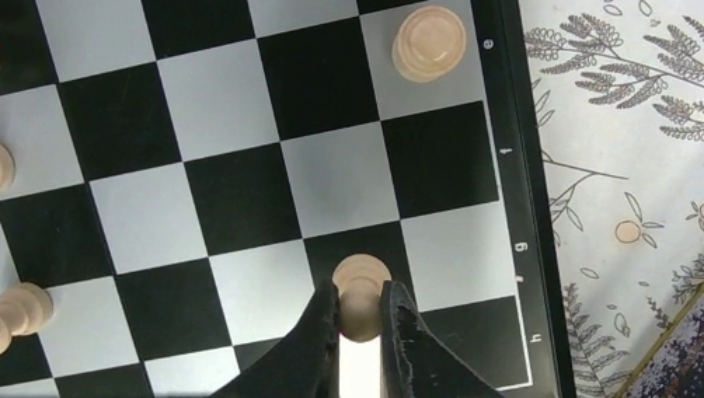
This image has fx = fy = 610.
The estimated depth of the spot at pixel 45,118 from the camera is 19.2 cm.
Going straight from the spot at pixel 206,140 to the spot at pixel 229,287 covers 4.8 cm.
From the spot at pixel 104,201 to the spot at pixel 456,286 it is 11.6 cm.
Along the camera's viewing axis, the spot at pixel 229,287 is 19.9 cm out.
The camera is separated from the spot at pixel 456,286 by 19.4 cm.
